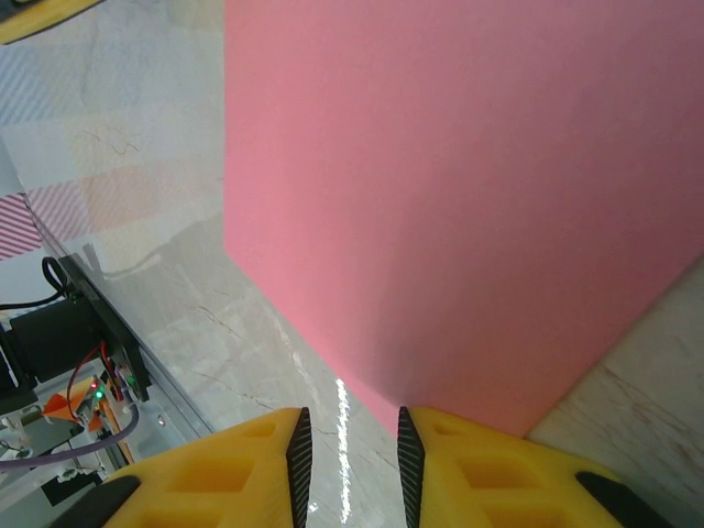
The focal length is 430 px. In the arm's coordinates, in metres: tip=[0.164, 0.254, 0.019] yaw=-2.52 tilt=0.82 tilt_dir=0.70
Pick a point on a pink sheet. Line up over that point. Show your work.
Pink sheet: pixel (465, 180)
Where the gripper would land: (392, 399)
Error right in the image ≈ 0.013 m
Error up in the image ≈ 0.056 m
Image right, in the arm's axes = (cos(yaw), sin(yaw)) = (cos(-2.52), sin(-2.52)) = (-0.813, -0.582)
Image up, in the arm's axes = (-sin(yaw), cos(yaw)) = (0.582, -0.813)
Move = error right × image right + error up × image up = 0.013 × (-0.813, -0.582) + 0.056 × (0.582, -0.813) = (0.022, -0.053) m
Target = tip + move = (0.164, 0.254) + (0.022, -0.053) = (0.186, 0.201) m
Distance to move = √(0.022² + (-0.053)²) = 0.057 m
Already lined up (within 0.02 m)? 0.057 ≥ 0.02, so no
